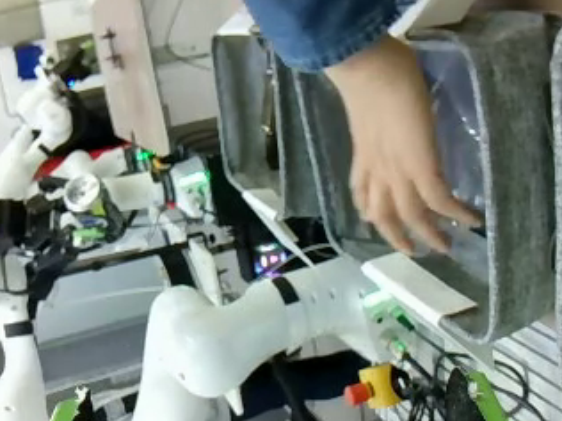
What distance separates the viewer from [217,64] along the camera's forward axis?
0.927 meters

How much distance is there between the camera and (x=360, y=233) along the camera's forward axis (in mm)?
669

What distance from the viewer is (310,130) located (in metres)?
0.641

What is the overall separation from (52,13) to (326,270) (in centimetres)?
509.7

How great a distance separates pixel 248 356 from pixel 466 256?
42.6 centimetres

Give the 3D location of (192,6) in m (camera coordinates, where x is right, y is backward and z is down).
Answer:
(-0.295, -2.137, -0.703)

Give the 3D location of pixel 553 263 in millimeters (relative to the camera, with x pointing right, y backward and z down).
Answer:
(193, -429, 35)

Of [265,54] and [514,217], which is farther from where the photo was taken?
[265,54]

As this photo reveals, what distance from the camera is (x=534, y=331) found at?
73.9 cm

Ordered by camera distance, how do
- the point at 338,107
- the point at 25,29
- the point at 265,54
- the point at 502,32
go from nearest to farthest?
the point at 502,32 → the point at 338,107 → the point at 265,54 → the point at 25,29

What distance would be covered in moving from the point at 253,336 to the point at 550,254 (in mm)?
548

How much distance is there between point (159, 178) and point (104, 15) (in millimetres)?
725

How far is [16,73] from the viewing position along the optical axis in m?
5.255

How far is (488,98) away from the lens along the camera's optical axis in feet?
1.227

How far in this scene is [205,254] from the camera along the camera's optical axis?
2215mm

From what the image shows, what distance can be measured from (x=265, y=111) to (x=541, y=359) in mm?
501

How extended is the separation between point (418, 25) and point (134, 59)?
1.738m

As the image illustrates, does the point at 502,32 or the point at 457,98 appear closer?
the point at 502,32

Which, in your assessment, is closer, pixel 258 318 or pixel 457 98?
pixel 457 98

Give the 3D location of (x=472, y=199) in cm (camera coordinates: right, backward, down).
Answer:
(17.0, -56.1, -1.1)

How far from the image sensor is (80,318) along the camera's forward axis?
544.0 cm

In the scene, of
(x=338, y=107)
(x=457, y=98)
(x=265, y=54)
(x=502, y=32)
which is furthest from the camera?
(x=265, y=54)

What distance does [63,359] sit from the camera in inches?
208.47
